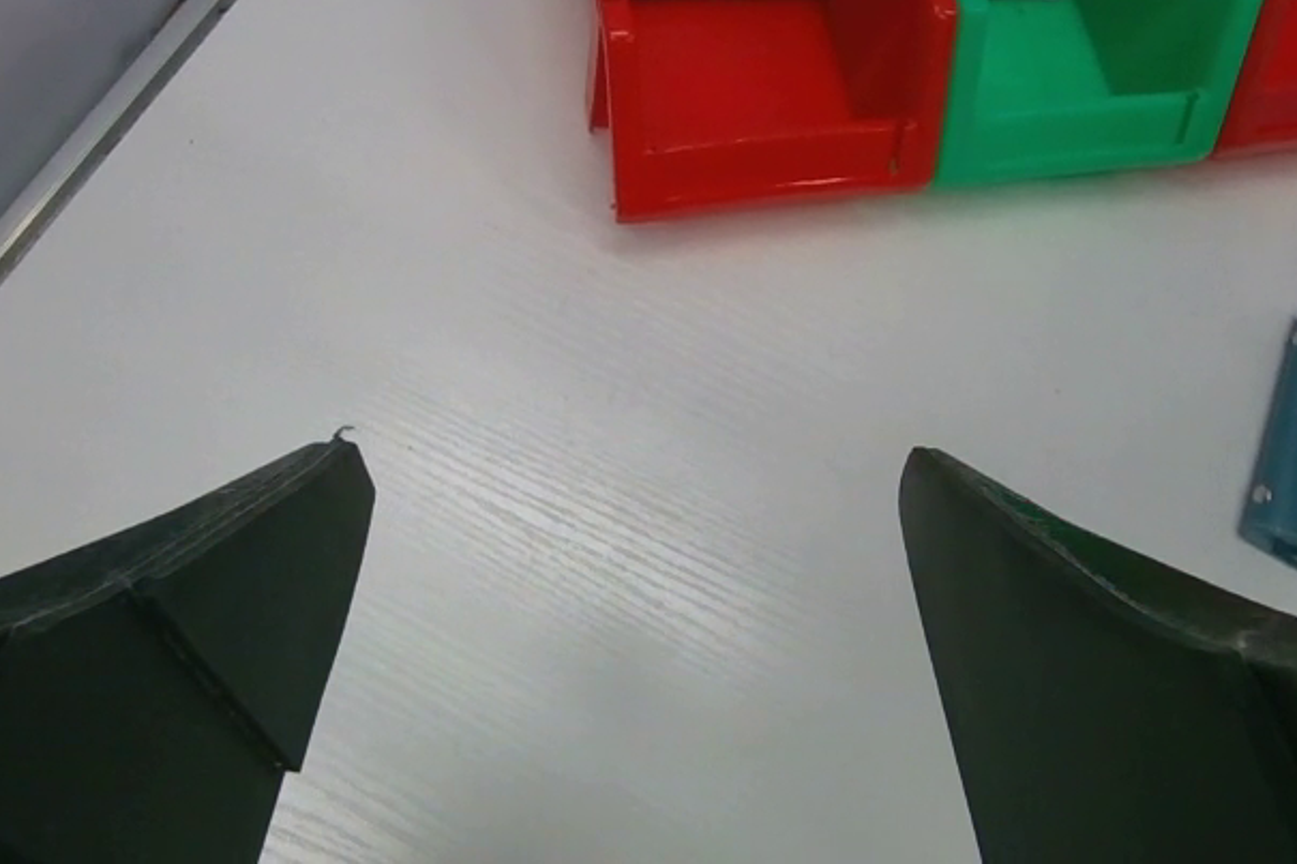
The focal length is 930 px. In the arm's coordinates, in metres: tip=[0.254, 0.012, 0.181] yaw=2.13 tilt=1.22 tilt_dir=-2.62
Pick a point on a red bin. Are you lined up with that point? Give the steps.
Red bin: at (764, 91)
Where the gripper would land if it went straight down: (587, 576)
Error right in the image ≈ 0.064 m
Error up in the image ≈ 0.195 m
Image right, in the arm's axes = (cos(yaw), sin(yaw)) = (cos(2.13), sin(2.13)) = (-0.531, 0.848)
Image up, in the arm's axes = (-sin(yaw), cos(yaw)) = (-0.848, -0.531)
Move = error right × image right + error up × image up = 0.064 × (-0.531, 0.848) + 0.195 × (-0.848, -0.531) = (-0.199, -0.049) m
Goal = tip + move = (0.254, 0.012) + (-0.199, -0.049) = (0.055, -0.037) m
Length of the move = √((-0.199)² + (-0.049)²) = 0.205 m
Lined up (within 0.02 m)? 0.205 ≥ 0.02, so no
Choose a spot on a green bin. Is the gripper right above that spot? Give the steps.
Green bin: at (1098, 65)
Where the gripper would land if it went straight down: (587, 576)
Error right in the image ≈ 0.215 m
Error up in the image ≈ 0.224 m
Image right, in the arm's axes = (cos(yaw), sin(yaw)) = (cos(2.13), sin(2.13)) = (-0.531, 0.848)
Image up, in the arm's axes = (-sin(yaw), cos(yaw)) = (-0.848, -0.531)
Move = error right × image right + error up × image up = 0.215 × (-0.531, 0.848) + 0.224 × (-0.848, -0.531) = (-0.304, 0.063) m
Goal = tip + move = (0.254, 0.012) + (-0.304, 0.063) = (-0.050, 0.075) m
Length of the move = √((-0.304)² + 0.063²) = 0.310 m
Lined up (within 0.02 m)? 0.310 ≥ 0.02, so no
